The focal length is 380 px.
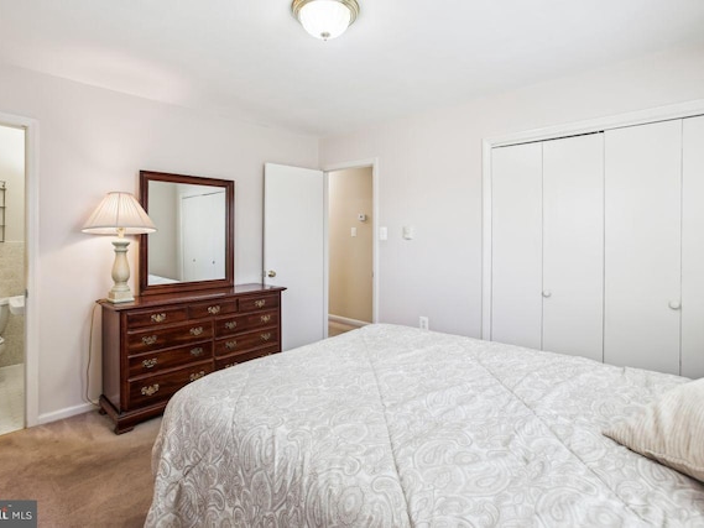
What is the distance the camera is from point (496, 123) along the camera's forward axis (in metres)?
2.95

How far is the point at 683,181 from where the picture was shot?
2266mm

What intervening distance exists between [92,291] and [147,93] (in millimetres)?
1527

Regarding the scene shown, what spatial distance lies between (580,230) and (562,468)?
84.0 inches

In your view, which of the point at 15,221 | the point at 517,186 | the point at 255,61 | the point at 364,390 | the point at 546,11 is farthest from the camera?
the point at 15,221

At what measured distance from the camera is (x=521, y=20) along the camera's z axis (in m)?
1.96

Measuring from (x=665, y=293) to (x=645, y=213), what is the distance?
1.66 ft

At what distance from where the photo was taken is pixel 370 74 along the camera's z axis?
2576 mm

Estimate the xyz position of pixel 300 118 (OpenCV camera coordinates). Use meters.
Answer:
(-0.48, -1.34, 3.49)

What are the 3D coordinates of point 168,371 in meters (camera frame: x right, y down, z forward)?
(-1.28, 0.75, 2.64)

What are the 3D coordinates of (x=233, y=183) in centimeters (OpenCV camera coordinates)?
(-108, -73, 344)

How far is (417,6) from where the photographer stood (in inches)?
72.1

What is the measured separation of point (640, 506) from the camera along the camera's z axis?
2.58ft

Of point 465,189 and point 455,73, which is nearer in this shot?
point 455,73

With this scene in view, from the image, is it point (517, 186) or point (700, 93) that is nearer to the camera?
point (700, 93)

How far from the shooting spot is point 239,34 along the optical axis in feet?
6.74

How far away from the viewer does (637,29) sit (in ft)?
6.72

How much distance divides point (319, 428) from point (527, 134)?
261 cm

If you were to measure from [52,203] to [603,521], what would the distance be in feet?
10.6

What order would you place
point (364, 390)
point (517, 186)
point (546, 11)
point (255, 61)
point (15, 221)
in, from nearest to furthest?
1. point (364, 390)
2. point (546, 11)
3. point (255, 61)
4. point (517, 186)
5. point (15, 221)

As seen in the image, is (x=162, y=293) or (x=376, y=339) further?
(x=162, y=293)

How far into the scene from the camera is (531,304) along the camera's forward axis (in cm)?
285

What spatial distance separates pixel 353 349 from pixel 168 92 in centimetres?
239
